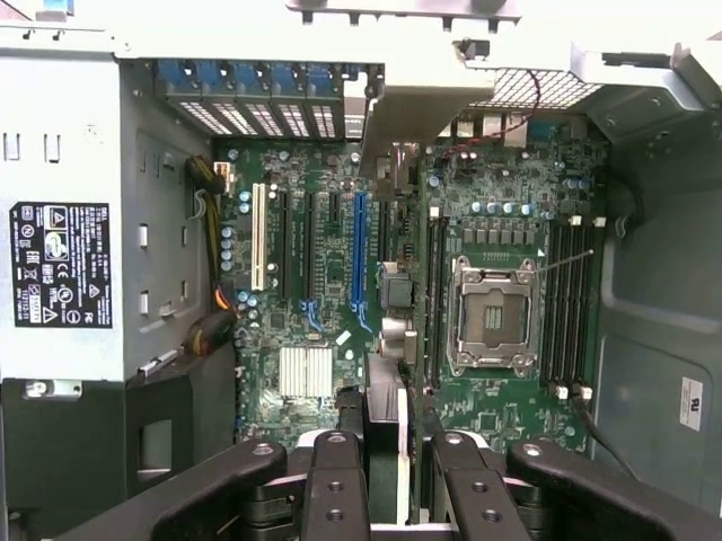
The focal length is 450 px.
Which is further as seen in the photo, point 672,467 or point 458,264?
point 458,264

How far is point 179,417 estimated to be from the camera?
0.259 metres

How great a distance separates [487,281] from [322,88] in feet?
0.680

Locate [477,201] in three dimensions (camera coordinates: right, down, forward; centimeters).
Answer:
(9.8, -6.3, 37.0)

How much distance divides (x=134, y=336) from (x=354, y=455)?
7.46 inches

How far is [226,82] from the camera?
25.3cm

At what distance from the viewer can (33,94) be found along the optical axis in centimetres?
21.9

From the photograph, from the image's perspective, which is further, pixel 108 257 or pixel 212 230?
pixel 212 230

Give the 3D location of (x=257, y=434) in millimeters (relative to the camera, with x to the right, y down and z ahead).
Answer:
(-88, 137, 381)

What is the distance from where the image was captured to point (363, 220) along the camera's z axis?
0.367 meters

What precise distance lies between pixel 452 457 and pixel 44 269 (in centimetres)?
22.6

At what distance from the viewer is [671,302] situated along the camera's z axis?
29.4cm

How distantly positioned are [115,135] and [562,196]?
1.078 ft

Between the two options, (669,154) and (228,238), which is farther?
(228,238)

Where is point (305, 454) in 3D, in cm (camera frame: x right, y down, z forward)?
(-1.3, 4.4, 10.9)

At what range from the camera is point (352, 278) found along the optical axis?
0.371 metres

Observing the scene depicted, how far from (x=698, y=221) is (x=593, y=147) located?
4.95 inches

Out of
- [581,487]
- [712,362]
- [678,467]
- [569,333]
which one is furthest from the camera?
[569,333]

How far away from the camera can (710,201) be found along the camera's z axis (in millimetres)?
259

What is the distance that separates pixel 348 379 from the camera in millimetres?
379

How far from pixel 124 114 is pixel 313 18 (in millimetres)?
219

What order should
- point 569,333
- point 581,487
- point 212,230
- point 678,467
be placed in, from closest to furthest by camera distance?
point 581,487 → point 678,467 → point 212,230 → point 569,333

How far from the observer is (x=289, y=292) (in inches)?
14.53
